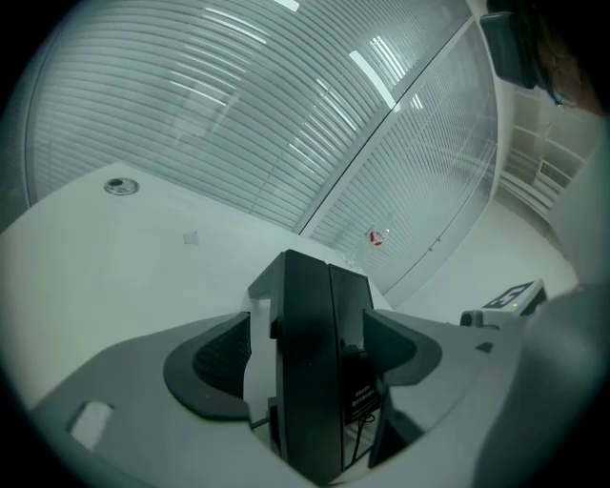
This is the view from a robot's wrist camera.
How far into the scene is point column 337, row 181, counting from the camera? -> Around 0.373 m.
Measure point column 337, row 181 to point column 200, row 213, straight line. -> Around 0.341 m, point to point.
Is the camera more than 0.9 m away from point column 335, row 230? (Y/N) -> N
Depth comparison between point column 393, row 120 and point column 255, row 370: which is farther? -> It would be point column 393, row 120.
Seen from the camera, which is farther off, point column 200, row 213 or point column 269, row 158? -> Point column 269, row 158 is more distant.
